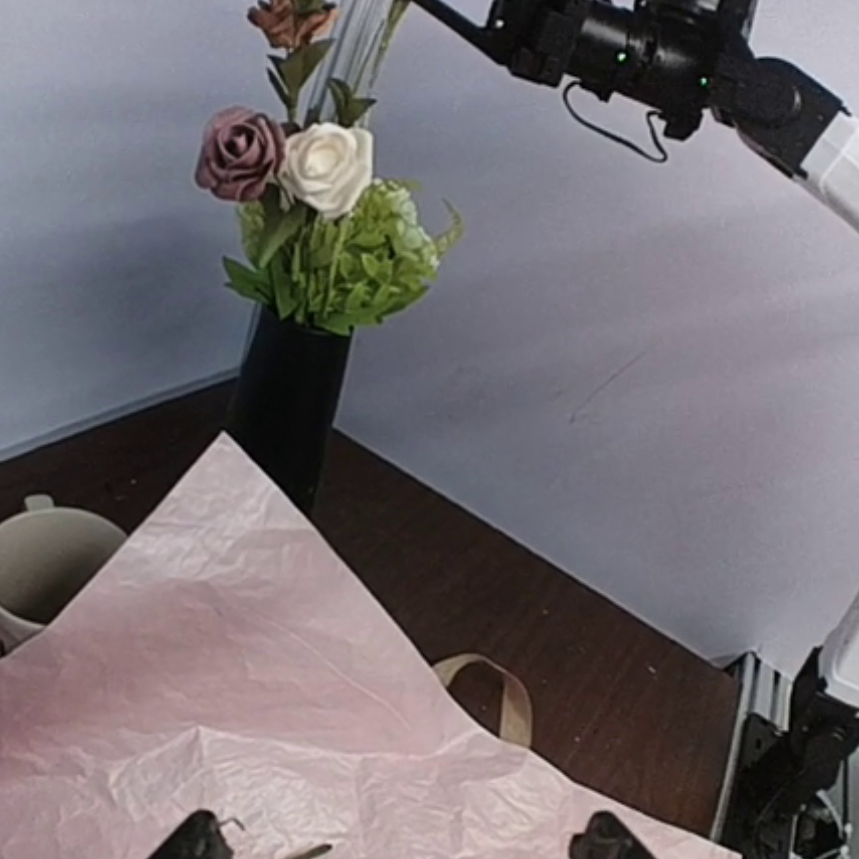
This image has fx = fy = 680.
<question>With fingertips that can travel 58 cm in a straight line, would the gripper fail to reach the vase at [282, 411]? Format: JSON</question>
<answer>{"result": false}</answer>
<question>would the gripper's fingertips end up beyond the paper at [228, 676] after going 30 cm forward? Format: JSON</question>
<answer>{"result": true}</answer>
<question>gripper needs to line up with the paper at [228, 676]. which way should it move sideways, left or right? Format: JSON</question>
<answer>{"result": "left"}</answer>
